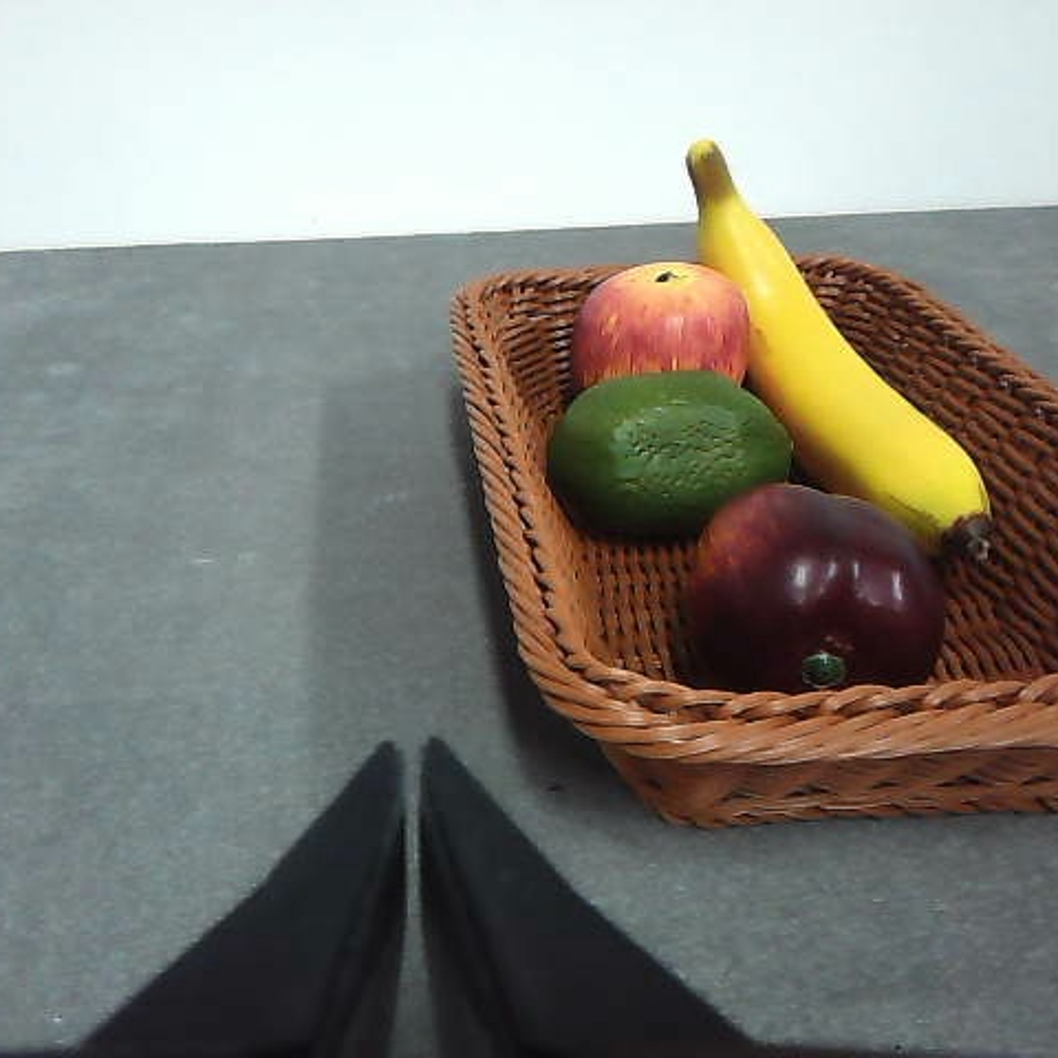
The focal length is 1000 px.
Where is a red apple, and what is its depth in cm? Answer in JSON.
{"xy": [662, 325], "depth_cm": 36.9}
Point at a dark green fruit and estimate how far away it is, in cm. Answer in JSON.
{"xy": [666, 452], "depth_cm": 32.7}
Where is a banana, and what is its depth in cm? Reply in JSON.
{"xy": [827, 375], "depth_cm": 36.9}
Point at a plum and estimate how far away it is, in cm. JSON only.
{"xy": [814, 587], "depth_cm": 25.4}
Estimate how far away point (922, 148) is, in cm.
69.5
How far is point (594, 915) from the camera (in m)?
0.08
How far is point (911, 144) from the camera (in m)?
0.69
